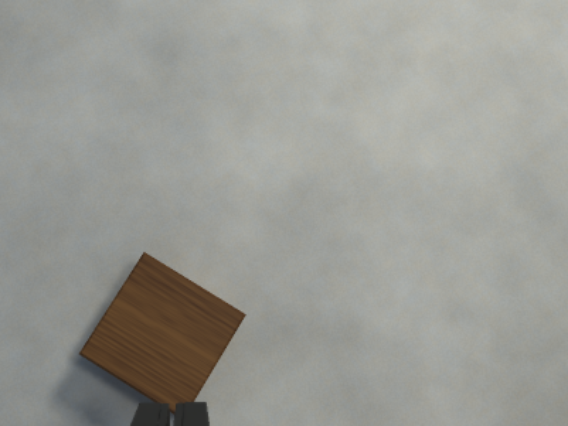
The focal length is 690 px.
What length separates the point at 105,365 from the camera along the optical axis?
255 millimetres

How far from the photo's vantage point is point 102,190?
298 millimetres

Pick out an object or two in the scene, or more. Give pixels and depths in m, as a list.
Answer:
- block (162,334): 0.261 m

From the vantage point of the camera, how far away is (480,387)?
0.302 metres

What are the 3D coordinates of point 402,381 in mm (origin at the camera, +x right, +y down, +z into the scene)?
(50, 72, 298)

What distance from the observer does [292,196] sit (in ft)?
1.014

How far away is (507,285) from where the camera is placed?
31.4 cm

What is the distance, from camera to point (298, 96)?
31.9cm

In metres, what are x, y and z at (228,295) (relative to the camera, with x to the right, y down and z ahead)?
(-0.024, 0.036, 0.296)

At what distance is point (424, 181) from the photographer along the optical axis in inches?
12.55

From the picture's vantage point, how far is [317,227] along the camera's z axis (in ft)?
1.009
